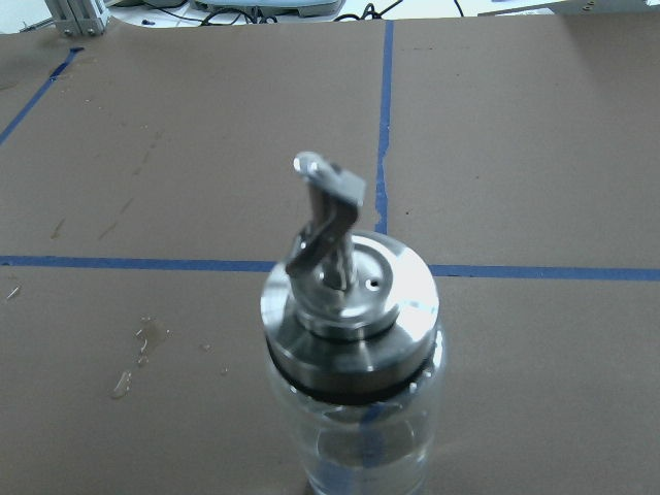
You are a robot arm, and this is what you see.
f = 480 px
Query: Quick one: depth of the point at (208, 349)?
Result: 31.7 centimeters
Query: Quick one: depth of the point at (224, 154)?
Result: 45.3 centimeters
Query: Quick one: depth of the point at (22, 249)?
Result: 39.1 centimeters
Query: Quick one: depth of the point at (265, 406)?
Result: 28.8 centimeters
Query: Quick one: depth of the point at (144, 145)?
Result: 47.2 centimeters
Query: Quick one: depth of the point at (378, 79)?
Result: 51.9 centimeters
